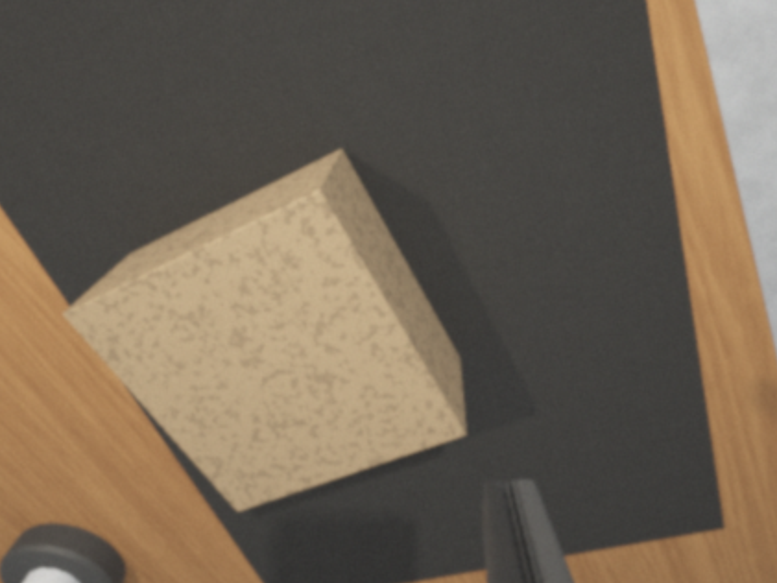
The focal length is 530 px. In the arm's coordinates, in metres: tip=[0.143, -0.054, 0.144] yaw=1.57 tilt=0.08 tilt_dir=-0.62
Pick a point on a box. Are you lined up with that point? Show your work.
Box: pixel (281, 338)
Where the gripper would land: (461, 210)
Gap right in the image ≈ -0.087 m
Gap up in the image ≈ -0.038 m
Image right, in the arm's axes = (cos(yaw), sin(yaw)) = (cos(1.57), sin(1.57)) = (0.001, 1.000)
Image up, in the arm's axes = (-sin(yaw), cos(yaw)) = (-1.000, 0.001)
Move = gap right · image right + gap up · image up = -0.087 · (0.001, 1.000) + (-0.038) · (-1.000, 0.001) = (0.038, -0.087) m
New position = tip + move = (0.143, -0.054) + (0.038, -0.087) = (0.181, -0.141) m
Distance to move = √(0.038² + (-0.087)²) = 0.095 m
Lined up (within 0.02 m)? 0.095 ≥ 0.02, so no
